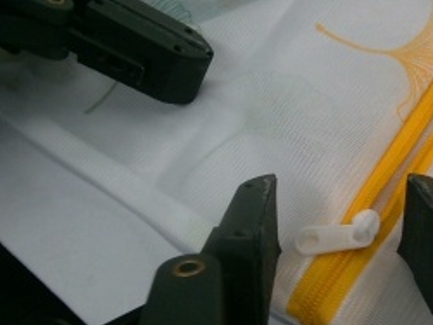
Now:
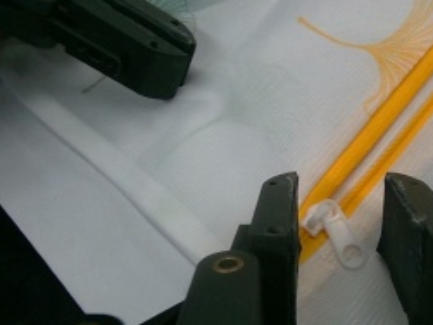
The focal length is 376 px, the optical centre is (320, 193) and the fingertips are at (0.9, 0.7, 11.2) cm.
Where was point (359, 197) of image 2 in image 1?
[400, 202]
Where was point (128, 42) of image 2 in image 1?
[151, 47]
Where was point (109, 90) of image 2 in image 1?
[116, 107]
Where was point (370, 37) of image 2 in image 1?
[392, 42]
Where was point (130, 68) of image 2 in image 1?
[151, 75]
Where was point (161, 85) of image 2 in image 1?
[181, 91]
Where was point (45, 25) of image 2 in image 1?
[60, 35]
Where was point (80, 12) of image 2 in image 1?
[97, 19]
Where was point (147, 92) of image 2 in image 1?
[166, 99]
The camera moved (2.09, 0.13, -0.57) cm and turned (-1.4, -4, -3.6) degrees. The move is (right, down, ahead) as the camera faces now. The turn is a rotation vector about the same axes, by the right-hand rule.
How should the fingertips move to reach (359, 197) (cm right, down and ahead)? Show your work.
Same point in image 1: (400, 202)
Lens distortion: small
Without the rotation = (400, 202) rotated by (1.4, 4, 3.6) degrees = (427, 199)
Shift in x = 427 - 359 = 68 px
Pixels from centre = 427 - 320 = 107 px
Depth = (focal length * move right - pixels from centre * move ahead) / shift = (376 * 2.09 - 107 * (-0.57)) / 68 = (785.84 - (-60.99)) / 68 = 846.83 / 68 = 12.5 cm
Right of the camera = (x - centre x) * depth / focal length = (359 - 320) * 12.5 / 376 = 1.3 cm
Down from the camera = (y - centre y) * depth / focal length = (197 - 193) * 12.5 / 376 = 0.1 cm
From the fingertips = (right, down, depth) - fingertips = (1.3, 0.1, 12.5) - (0.9, 0.7, 11.2) = (0.4, -0.6, 1.3) cm
If I closed now, would that point be between the fingertips? maybe
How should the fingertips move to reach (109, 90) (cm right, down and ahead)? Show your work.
Same point in image 1: (116, 107)
Lens distortion: small
Without the rotation = (116, 107) rotated by (1.4, 4, 3.6) degrees = (153, 89)
Shift in x = 153 - 109 = 44 px
Pixels from centre = 153 - 320 = -167 px
Depth = (focal length * move right - pixels from centre * move ahead) / shift = (376 * 2.09 - (-167) * (-0.57)) / 44 = (785.84 - 95.19) / 44 = 690.65 / 44 = 15.7 cm
Right of the camera = (x - centre x) * depth / focal length = (109 - 320) * 15.7 / 376 = -8.8 cm
Down from the camera = (y - centre y) * depth / focal length = (90 - 193) * 15.7 / 376 = -4.3 cm
From the fingertips = (right, down, depth) - fingertips = (-8.8, -4.3, 15.7) - (0.9, 0.7, 11.2) = (-9.7, -5.0, 4.5) cm
If I closed now, would that point be between the fingertips? no
